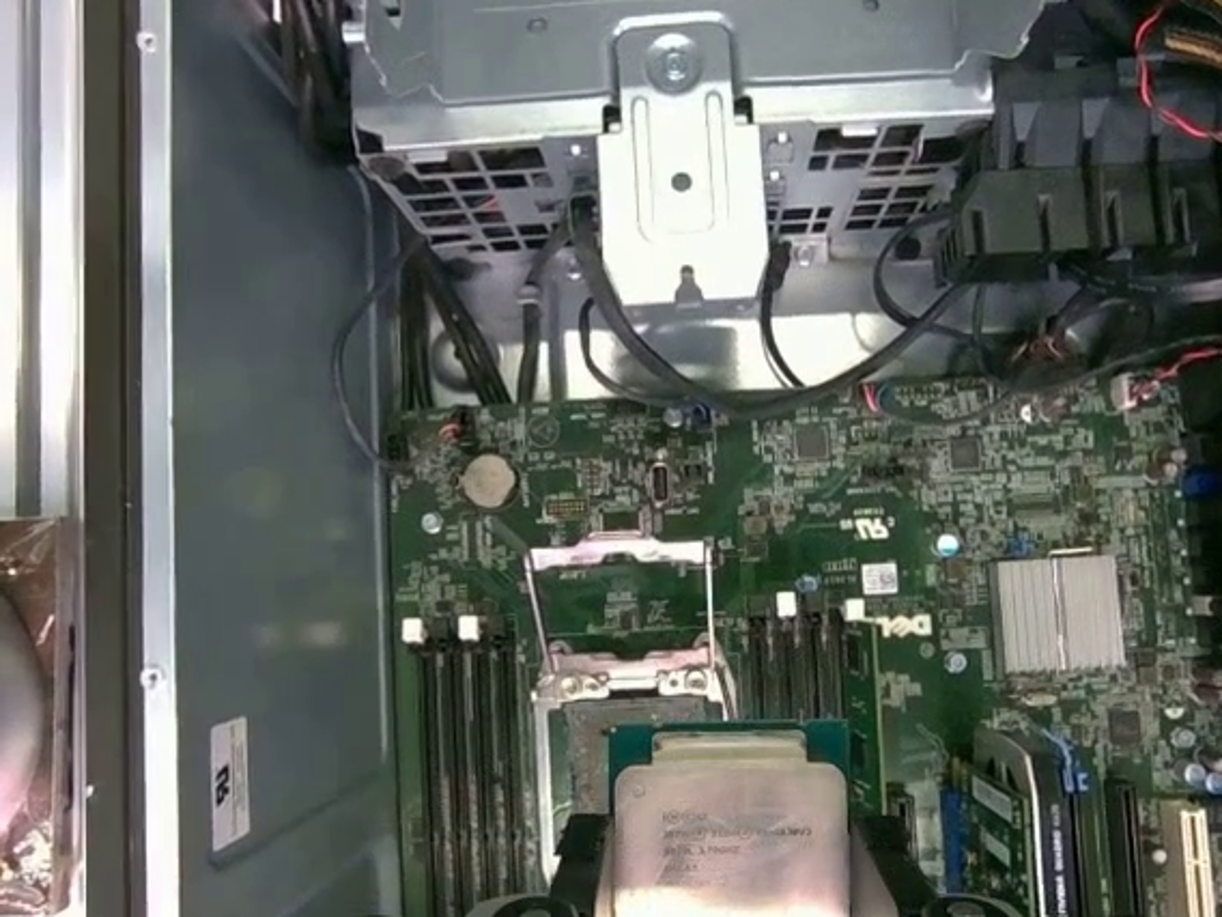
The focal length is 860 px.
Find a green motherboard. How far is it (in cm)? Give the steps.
Pixel: (829, 586)
Opposite edges: (396, 676), (1197, 676)
Span in the image = 1197 - 396 = 801 px
Actual span ~ 30.0 cm
Depth = focal length * actual span / span in the image = 860 * 30.0 / 801 = 32.2 cm
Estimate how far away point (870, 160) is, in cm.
28.0
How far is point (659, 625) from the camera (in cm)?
32.2
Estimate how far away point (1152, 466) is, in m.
0.321
